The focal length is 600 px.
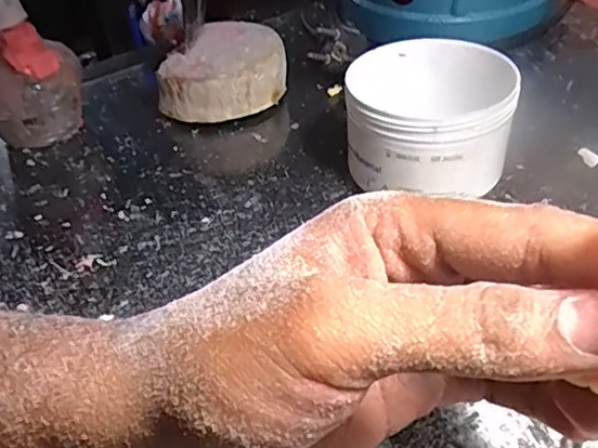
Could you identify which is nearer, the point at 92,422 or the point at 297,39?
the point at 92,422

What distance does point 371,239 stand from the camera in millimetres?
157

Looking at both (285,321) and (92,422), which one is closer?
(285,321)

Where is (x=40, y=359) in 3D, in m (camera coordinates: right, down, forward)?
(-0.073, 0.038, 0.168)

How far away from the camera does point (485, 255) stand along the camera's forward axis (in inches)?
5.74

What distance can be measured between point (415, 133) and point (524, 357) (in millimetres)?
193

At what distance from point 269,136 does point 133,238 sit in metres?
0.125

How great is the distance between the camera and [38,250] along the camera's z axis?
333 mm

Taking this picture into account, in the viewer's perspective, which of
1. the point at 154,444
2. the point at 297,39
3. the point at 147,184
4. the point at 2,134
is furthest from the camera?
the point at 297,39

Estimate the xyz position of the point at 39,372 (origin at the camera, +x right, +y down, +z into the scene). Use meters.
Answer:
(-0.072, 0.042, 0.166)

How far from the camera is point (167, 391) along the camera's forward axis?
0.474ft

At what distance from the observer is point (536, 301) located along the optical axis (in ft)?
0.432

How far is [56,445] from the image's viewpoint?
16.3 cm

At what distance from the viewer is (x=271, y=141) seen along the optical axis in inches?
16.12

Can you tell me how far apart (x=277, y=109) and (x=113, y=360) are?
1.009 feet

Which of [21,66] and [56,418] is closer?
[56,418]

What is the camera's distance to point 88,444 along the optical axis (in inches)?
6.24

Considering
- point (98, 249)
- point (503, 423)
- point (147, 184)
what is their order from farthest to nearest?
point (147, 184) > point (98, 249) > point (503, 423)

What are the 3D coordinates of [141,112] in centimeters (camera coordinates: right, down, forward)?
(-11.6, -8.2, 44.3)

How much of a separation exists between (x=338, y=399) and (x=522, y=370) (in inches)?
1.57

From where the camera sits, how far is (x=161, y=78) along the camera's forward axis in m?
0.417

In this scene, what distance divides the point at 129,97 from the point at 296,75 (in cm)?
12.9

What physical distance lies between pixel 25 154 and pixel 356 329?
354 mm
